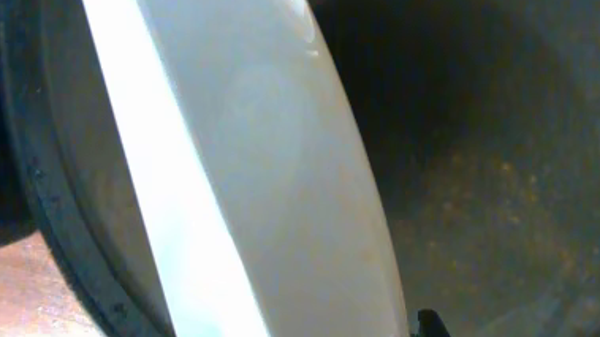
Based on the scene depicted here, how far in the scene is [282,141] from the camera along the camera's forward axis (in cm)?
7.1

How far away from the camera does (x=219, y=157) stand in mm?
66

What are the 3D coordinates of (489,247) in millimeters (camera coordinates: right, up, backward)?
(62, -26, -160)

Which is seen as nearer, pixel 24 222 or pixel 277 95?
pixel 277 95

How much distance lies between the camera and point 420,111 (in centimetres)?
17.1

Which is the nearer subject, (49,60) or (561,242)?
(561,242)

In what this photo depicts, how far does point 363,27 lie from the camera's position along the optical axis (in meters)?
0.181

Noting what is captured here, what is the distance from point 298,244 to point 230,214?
0.033ft

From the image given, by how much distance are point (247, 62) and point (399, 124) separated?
0.114 meters

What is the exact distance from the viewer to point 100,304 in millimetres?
271

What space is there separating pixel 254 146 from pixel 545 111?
111 millimetres

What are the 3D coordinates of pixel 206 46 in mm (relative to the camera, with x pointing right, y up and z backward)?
(-12, 16, -68)

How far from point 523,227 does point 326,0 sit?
0.107 m

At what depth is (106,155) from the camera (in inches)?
11.12

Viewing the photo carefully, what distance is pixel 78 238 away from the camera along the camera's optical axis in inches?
11.37

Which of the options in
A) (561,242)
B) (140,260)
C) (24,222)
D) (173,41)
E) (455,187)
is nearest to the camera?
(173,41)

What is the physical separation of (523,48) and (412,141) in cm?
4.8

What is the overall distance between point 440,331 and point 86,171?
0.837ft

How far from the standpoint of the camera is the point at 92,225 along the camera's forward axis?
0.293 m

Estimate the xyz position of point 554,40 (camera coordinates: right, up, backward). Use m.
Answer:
(0.075, 0.038, -0.142)

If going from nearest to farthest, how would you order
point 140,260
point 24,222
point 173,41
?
point 173,41 < point 140,260 < point 24,222

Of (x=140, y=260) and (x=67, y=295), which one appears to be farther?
(x=67, y=295)

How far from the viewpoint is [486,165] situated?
159 mm
